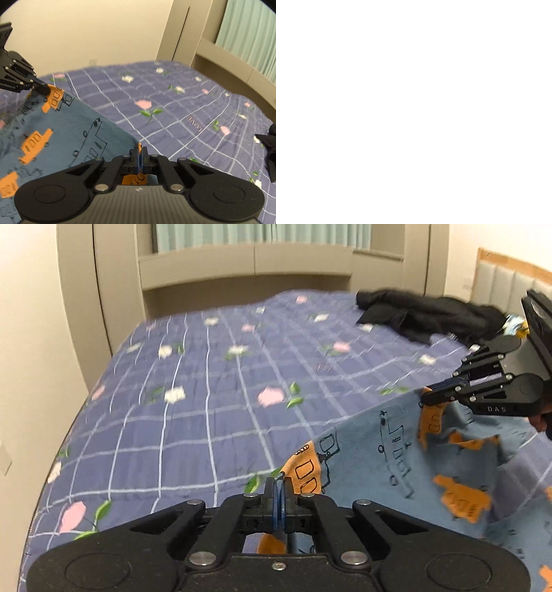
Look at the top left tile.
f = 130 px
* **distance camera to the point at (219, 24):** 116 cm
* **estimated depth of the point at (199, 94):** 55 cm
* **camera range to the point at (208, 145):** 30 cm
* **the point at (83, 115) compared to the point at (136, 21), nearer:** The point at (83, 115)
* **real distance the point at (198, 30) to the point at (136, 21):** 74 cm
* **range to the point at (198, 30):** 112 cm
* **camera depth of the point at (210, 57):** 118 cm
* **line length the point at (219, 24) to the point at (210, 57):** 70 cm
